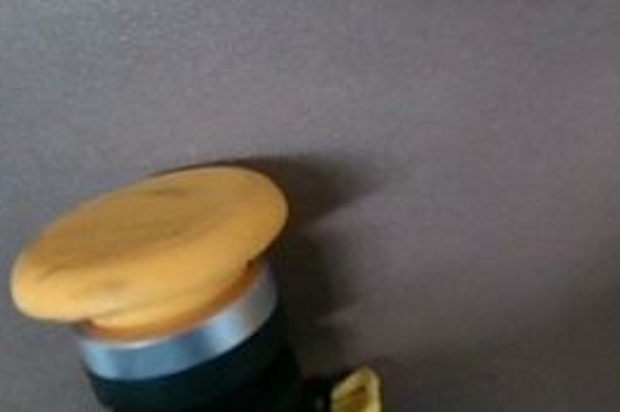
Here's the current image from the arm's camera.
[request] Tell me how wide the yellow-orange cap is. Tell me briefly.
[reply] Around 3.7 centimetres across.
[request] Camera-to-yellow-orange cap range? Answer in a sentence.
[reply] It's about 12.1 centimetres away.
